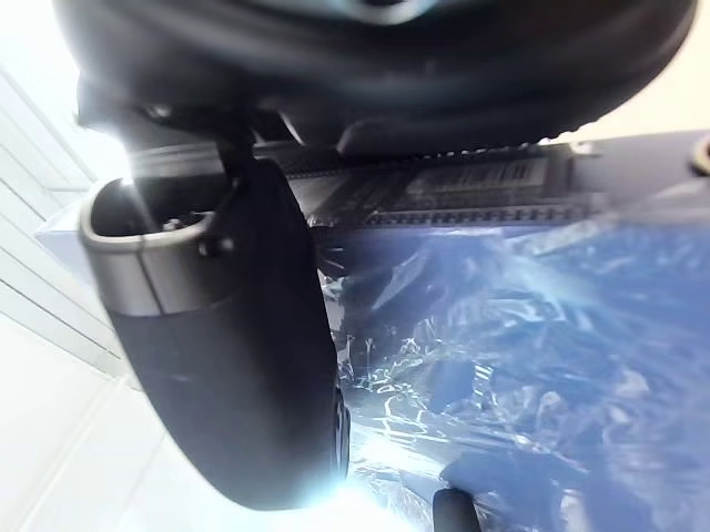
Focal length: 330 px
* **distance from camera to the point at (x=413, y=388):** 9.8 centimeters
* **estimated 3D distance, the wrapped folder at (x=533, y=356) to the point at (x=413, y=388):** 3.6 centimeters
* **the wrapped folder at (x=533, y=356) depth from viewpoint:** 7.6 centimeters
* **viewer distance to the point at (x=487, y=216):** 6.3 centimeters
